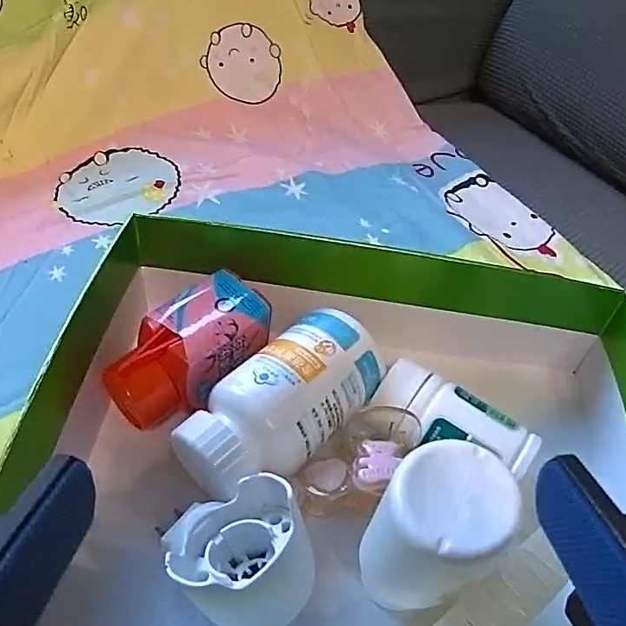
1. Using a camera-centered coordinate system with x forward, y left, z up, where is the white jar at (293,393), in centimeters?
(21.6, 1.2, -3.4)
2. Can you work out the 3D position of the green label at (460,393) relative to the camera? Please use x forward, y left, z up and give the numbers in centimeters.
(24.1, -6.5, -3.9)
